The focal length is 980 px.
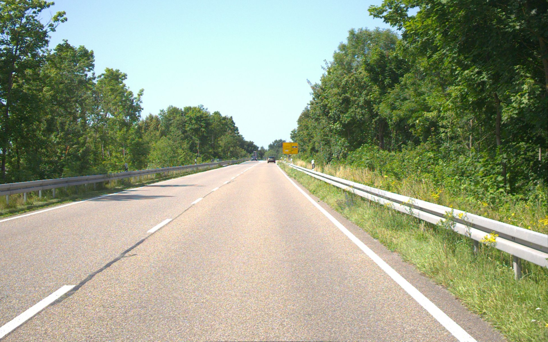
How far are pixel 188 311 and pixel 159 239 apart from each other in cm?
799

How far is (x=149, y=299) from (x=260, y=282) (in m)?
1.75

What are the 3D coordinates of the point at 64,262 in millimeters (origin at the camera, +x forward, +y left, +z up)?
(13675, 2897, -1327)

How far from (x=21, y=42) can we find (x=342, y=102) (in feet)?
92.3

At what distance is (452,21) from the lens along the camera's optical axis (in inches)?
925

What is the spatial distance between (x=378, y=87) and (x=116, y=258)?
4944 cm

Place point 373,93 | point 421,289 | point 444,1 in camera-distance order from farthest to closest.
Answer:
point 373,93 > point 444,1 > point 421,289

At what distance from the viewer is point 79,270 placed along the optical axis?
12848 millimetres

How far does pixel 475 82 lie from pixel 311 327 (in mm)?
18494

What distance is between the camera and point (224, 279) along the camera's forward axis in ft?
39.0

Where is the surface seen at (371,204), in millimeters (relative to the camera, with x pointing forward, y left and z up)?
(23233, -2359, -880)

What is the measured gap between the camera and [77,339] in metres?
8.07

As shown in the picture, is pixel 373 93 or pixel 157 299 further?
pixel 373 93

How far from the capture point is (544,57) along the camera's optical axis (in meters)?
25.1

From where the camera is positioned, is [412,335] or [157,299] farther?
[157,299]

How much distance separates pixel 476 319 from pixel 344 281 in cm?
296

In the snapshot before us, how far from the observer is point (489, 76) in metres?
25.8

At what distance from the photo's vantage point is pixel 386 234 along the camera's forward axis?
17236 millimetres

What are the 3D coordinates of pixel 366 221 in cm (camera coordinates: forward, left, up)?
(2092, -203, -115)

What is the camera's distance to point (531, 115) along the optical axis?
24790 millimetres

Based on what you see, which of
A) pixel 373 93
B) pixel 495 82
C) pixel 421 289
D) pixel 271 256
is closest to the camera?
pixel 421 289

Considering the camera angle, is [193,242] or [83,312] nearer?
[83,312]

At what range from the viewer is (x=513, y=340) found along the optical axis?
7.93 m
